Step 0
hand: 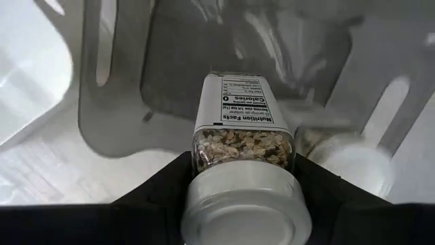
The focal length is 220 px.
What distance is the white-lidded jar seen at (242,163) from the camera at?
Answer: The white-lidded jar seen at (242,163) sits about 7.4 centimetres away.
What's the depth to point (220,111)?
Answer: 9.9 centimetres or so.
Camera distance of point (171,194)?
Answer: Point (171,194) sits about 7.1 centimetres away.
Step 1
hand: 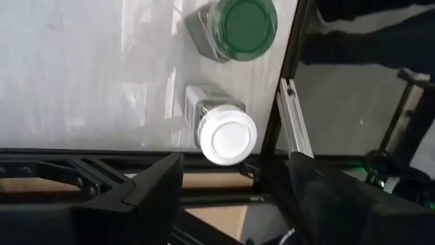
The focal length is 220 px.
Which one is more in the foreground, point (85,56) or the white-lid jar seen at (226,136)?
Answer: Closer: the white-lid jar seen at (226,136)
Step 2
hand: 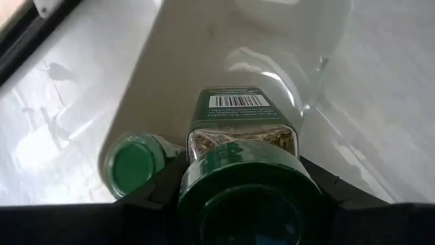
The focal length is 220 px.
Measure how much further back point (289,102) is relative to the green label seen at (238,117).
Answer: 12.2 centimetres, approximately.
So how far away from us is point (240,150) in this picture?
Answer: It's roughly 6.6 centimetres from the lens.
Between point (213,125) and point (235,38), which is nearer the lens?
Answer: Point (213,125) is the nearer one.
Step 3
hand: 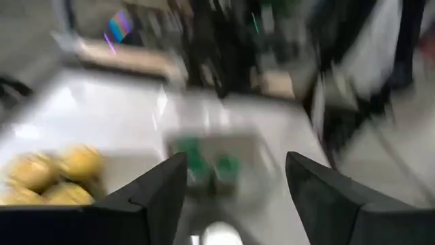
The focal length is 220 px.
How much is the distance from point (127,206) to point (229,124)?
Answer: approx 49.0 centimetres
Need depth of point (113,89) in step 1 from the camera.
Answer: 23.4 centimetres or so.
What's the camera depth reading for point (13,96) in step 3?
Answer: The depth is 47.2 centimetres.
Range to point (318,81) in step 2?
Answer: About 20.7 centimetres from the camera.
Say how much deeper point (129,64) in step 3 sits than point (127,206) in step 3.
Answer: About 57.6 centimetres.
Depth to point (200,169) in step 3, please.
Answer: Roughly 34.4 centimetres.
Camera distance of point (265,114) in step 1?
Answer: The depth is 30.2 centimetres.
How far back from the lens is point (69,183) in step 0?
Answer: Roughly 24.2 centimetres from the viewpoint.
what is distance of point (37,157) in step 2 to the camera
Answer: The depth is 32.9 centimetres.
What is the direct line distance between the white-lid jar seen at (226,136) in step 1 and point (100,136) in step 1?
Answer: roughly 16.3 centimetres
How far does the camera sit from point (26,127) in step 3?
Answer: It's 42.5 centimetres away.
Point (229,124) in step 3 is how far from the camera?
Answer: Maybe 54.3 centimetres.
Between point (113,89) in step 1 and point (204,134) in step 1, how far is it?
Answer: It comes to 13.3 centimetres.
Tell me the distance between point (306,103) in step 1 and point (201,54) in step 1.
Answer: Around 76.2 centimetres, point to point.
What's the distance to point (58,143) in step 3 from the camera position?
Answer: Somewhere near 41.4 centimetres.
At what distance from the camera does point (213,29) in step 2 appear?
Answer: Close to 23.9 centimetres.
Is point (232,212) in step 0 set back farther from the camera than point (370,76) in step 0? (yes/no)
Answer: No.
